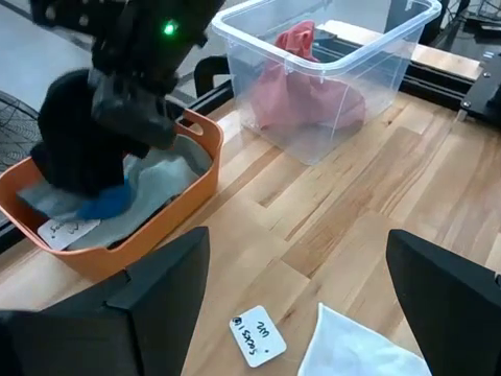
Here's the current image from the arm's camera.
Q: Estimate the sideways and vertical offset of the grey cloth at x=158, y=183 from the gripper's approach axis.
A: 12.4 cm left, 5.6 cm down
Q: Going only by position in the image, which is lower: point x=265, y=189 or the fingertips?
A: The fingertips
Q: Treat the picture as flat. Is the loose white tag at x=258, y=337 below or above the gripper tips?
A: Below
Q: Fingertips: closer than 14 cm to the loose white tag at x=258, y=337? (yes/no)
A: No
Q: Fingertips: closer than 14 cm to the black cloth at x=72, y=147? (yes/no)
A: No
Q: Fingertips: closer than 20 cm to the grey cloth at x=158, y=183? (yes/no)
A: No
